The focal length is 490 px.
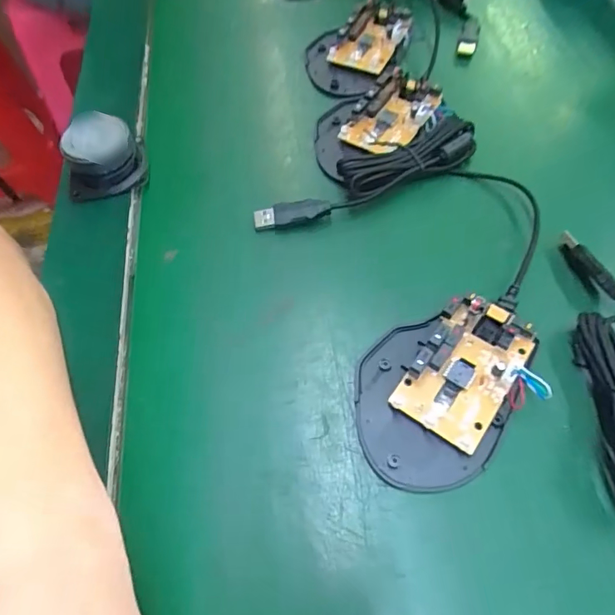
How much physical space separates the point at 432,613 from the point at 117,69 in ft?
3.266

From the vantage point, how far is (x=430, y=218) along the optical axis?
33.0cm

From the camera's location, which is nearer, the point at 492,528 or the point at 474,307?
the point at 492,528

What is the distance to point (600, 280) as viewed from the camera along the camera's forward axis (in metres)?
0.258

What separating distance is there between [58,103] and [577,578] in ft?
4.008

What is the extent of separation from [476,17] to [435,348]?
0.307 m

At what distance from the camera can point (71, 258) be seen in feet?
1.126

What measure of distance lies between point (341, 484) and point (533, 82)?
337mm

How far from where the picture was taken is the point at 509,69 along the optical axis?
0.367m

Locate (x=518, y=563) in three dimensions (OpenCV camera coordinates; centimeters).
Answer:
(8.8, 10.8, 20.6)

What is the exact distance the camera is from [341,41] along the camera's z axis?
38.4 centimetres

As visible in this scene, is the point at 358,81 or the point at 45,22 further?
the point at 45,22

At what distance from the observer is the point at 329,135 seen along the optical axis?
0.336 metres

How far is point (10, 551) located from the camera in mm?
139

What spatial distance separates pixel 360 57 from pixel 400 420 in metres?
0.275

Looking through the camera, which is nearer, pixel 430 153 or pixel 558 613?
pixel 558 613

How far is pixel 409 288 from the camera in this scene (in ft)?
1.211

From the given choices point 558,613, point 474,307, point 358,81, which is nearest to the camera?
point 558,613

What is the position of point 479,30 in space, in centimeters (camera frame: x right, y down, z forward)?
(13.7, -22.0, 38.9)

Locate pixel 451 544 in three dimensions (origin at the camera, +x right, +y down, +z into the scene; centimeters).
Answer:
(6.2, 10.2, 21.0)

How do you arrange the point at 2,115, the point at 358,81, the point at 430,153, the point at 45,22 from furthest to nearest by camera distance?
the point at 2,115 → the point at 45,22 → the point at 358,81 → the point at 430,153

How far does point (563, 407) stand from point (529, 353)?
1.16 inches

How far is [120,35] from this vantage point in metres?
0.812
